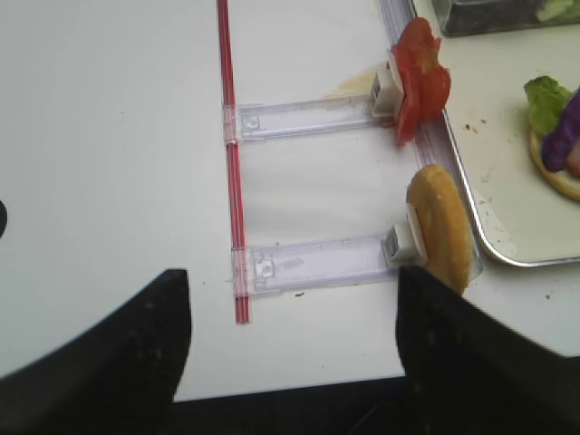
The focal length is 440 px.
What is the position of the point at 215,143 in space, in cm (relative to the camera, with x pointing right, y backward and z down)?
(-6.8, -39.7, -4.8)

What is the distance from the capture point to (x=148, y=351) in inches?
3.53

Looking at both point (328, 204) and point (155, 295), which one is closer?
point (155, 295)

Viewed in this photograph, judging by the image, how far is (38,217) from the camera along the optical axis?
1.226ft

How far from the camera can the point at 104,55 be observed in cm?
44.1

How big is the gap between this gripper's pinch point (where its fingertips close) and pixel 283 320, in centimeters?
22.1

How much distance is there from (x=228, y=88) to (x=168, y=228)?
146 mm

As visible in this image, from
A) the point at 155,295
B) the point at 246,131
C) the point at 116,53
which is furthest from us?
the point at 116,53

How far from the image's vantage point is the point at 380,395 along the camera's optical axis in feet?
1.022

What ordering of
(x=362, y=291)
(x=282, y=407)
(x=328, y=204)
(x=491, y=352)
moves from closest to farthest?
(x=491, y=352) < (x=282, y=407) < (x=362, y=291) < (x=328, y=204)

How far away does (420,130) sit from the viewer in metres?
0.392

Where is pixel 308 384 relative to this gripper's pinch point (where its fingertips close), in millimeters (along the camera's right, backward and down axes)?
(11, -193, 104)

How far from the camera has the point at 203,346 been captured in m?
0.327

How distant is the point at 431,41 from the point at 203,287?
0.269 m

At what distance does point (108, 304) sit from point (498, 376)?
0.329 metres

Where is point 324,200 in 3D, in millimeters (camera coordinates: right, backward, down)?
(29, -371, 3)

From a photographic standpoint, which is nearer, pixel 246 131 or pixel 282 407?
pixel 282 407

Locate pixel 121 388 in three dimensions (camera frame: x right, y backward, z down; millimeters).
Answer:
(-29, -76, 33)

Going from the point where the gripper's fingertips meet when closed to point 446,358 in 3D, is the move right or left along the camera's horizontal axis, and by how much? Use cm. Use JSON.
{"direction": "right", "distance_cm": 2.9}

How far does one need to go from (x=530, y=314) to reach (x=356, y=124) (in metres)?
0.204

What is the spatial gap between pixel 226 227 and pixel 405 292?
26.7 centimetres

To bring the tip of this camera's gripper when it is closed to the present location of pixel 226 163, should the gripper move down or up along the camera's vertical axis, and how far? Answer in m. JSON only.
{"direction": "up", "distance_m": 0.057}

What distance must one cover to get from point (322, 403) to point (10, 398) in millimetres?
282

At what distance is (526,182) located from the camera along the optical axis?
14.53 inches

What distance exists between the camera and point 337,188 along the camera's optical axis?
0.375 m

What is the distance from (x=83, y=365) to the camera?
2.83 inches

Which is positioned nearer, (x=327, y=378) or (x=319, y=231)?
(x=327, y=378)
